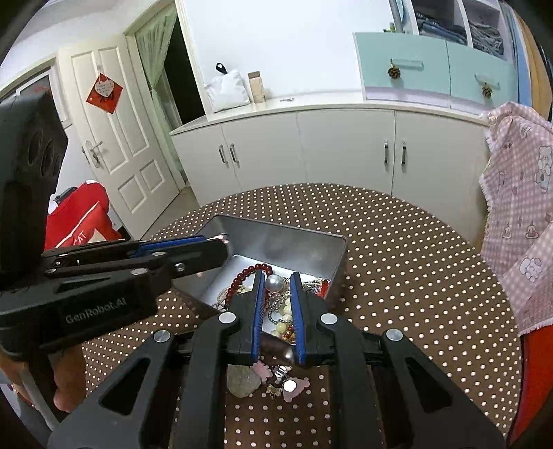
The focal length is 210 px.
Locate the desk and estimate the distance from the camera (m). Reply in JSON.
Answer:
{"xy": [397, 269], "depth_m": 0.194}

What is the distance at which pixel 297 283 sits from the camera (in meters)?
0.104

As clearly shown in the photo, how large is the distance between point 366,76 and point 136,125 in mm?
1898

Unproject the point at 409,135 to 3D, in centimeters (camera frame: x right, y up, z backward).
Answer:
(47.4, 31.9, -60.1)

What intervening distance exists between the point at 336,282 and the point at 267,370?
0.091 meters

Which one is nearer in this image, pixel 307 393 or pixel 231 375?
pixel 307 393

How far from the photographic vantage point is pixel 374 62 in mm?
546

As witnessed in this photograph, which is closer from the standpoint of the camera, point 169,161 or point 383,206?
point 383,206

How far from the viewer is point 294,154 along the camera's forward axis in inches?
33.64

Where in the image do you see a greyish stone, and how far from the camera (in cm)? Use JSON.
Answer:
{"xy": [243, 382], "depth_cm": 13.9}

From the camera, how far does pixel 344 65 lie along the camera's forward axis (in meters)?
0.850

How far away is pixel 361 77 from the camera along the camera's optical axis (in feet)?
2.010

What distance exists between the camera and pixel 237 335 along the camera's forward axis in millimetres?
70

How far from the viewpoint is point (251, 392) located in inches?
5.21

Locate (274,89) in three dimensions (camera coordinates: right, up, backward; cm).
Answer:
(-0.3, 81.1, -108.6)

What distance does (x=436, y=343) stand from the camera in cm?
12.4

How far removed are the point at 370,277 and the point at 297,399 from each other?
13.4 centimetres

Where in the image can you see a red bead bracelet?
[247, 275]

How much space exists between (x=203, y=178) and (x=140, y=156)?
1.008 metres

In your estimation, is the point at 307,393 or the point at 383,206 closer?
the point at 307,393

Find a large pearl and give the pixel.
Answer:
[274, 283]
